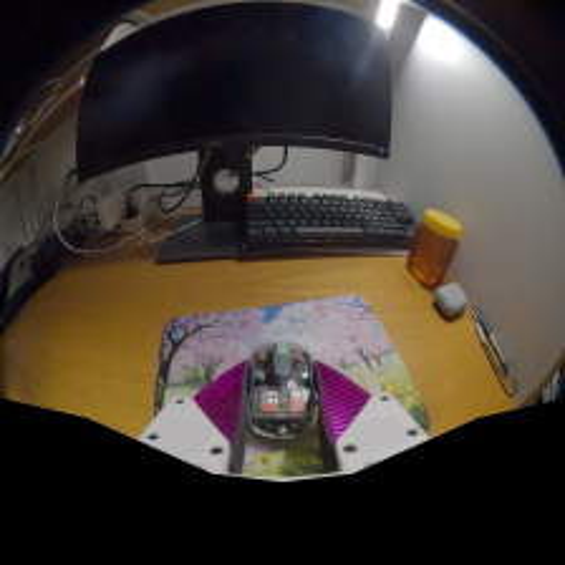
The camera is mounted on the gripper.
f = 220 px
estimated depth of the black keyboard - 34 cm
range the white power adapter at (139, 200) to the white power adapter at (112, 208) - 8 cm
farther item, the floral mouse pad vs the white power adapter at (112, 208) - The white power adapter
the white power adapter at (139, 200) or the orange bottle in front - The orange bottle
